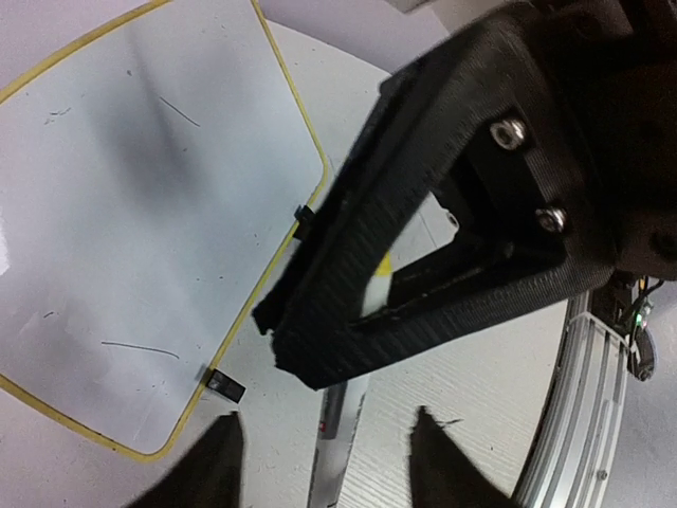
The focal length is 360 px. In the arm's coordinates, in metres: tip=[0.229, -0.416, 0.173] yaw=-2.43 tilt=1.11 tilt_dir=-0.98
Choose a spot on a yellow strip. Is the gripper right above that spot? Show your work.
Yellow strip: at (59, 53)
Spot straight below the gripper: (330, 430)
Offset right in the picture ~ -0.145 m
Offset up in the picture ~ 0.137 m
Picture right, in the arm's axes = (cos(yaw), sin(yaw)) = (cos(-2.43), sin(-2.43)) = (-0.757, -0.653)
Picture up, in the arm's axes = (-sin(yaw), cos(yaw)) = (0.653, -0.757)
Move = offset right * picture right + offset up * picture up = -0.145 * (-0.757, -0.653) + 0.137 * (0.653, -0.757) = (0.199, -0.009) m
New position = tip + move = (0.229, -0.416) + (0.199, -0.009) = (0.428, -0.425) m
Distance to move = sqrt(0.199**2 + (-0.009)**2) = 0.199 m
Lined up (within 0.02 m)? 0.199 >= 0.02, so no
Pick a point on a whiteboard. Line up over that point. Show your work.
Whiteboard: at (161, 156)
Spot straight below the gripper: (330, 430)
Offset right in the picture ~ -0.094 m
Offset up in the picture ~ 0.146 m
Picture right, in the arm's axes = (cos(yaw), sin(yaw)) = (cos(-2.43), sin(-2.43)) = (-0.757, -0.653)
Picture up, in the arm's axes = (-sin(yaw), cos(yaw)) = (0.653, -0.757)
Move = offset right * picture right + offset up * picture up = -0.094 * (-0.757, -0.653) + 0.146 * (0.653, -0.757) = (0.166, -0.049) m
New position = tip + move = (0.229, -0.416) + (0.166, -0.049) = (0.395, -0.465) m
Distance to move = sqrt(0.166**2 + (-0.049)**2) = 0.173 m
Lined up before the move (within 0.02 m)? 0.173 >= 0.02, so no
